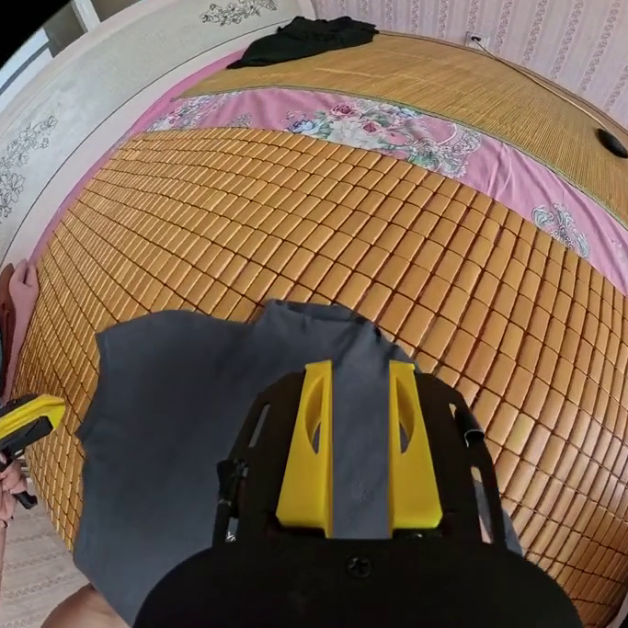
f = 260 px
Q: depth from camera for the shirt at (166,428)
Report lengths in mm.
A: 232 millimetres
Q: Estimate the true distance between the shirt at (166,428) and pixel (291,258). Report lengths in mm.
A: 219 millimetres
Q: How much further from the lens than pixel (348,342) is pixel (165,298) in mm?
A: 76 millimetres
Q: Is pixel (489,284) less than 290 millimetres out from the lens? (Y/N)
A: Y
